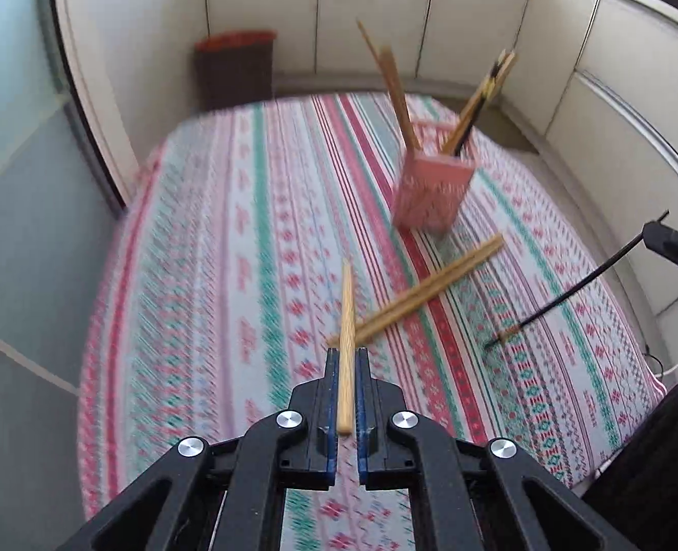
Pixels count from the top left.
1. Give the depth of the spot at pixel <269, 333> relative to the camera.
Approximately 266 mm.
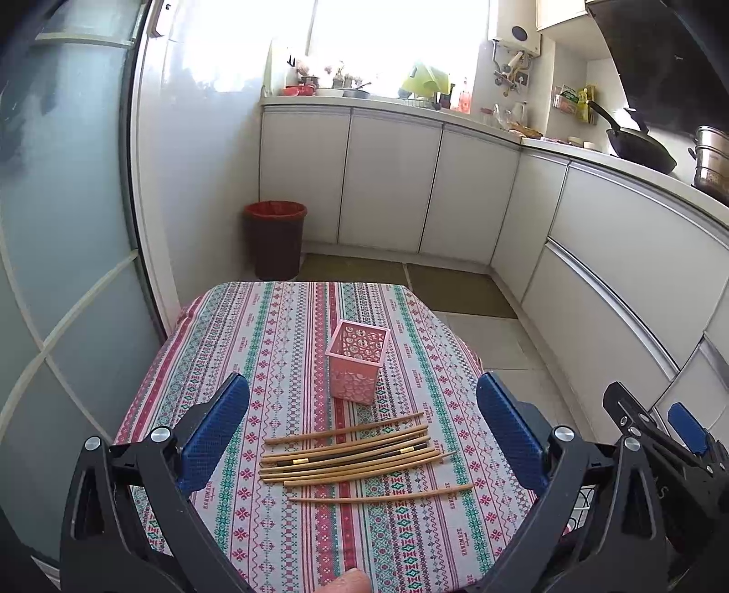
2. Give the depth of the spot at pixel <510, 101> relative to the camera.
Approximately 1304 mm.
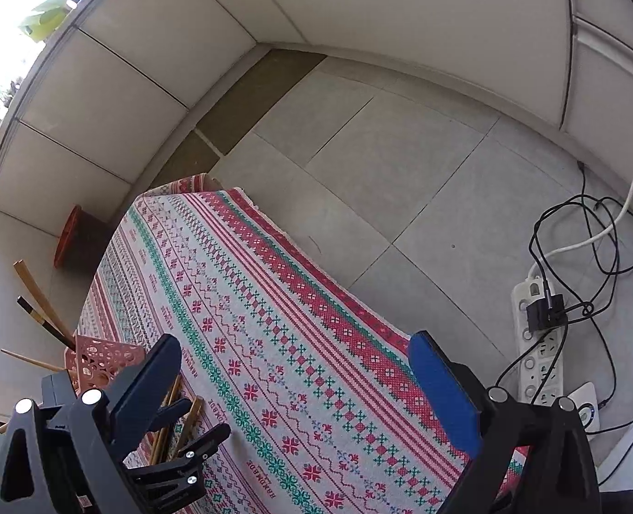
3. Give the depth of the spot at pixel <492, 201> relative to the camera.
Approximately 413 mm.
